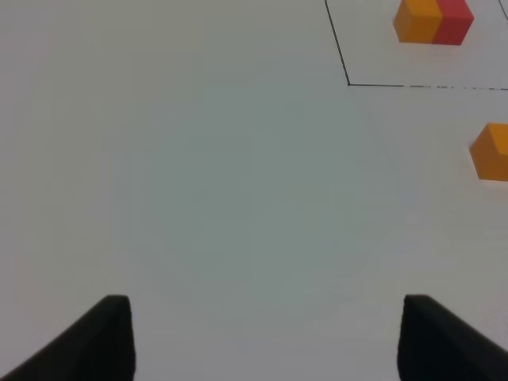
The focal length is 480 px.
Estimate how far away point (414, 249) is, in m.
0.41
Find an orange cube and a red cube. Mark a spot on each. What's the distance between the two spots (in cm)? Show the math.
Orange cube: at (418, 17), depth ≈ 56.7 cm
Red cube: at (457, 16), depth ≈ 57.2 cm
Difference in the image plane ≈ 4.7 cm
Depth difference = 57.2 − 56.7 = 0.5 cm
Distance = √(difference in the image plane² + depth difference²) = √(4.7² + 0.5²) = 4.7 cm
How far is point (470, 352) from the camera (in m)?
0.09
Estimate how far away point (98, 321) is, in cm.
10.3
